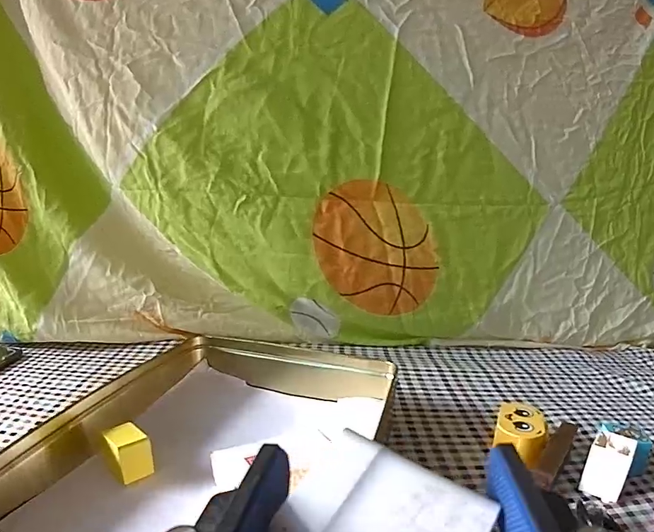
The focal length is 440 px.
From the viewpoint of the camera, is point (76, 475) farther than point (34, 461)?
Yes

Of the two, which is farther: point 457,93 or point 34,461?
point 457,93

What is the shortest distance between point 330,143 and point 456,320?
0.873 feet

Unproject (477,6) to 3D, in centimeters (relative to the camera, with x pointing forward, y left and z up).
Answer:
(46.9, -17.7, 34.9)

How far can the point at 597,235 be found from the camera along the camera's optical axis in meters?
0.524

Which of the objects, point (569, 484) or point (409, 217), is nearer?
point (569, 484)

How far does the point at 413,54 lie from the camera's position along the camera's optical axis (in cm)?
47.0

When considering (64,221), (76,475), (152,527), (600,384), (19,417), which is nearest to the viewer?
(152,527)

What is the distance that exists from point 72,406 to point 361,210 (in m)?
0.358

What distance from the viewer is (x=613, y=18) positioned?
487 millimetres

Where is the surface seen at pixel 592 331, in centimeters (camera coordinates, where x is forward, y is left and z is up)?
(54.4, -38.9, -8.5)

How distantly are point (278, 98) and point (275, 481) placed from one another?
1.440ft

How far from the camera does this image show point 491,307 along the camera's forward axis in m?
0.526

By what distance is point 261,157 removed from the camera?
1.543ft

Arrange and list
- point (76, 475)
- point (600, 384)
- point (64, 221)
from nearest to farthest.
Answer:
point (76, 475), point (600, 384), point (64, 221)

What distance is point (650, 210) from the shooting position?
52.7cm

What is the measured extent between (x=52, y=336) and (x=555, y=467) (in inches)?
22.03

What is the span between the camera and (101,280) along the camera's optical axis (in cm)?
48.6

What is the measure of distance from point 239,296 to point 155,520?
12.98 inches

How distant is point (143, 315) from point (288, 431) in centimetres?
28.4

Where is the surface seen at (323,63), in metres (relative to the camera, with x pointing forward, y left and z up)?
(0.462, 0.011, 0.235)

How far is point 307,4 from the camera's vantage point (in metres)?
0.449

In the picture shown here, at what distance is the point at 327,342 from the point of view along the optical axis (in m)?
0.539
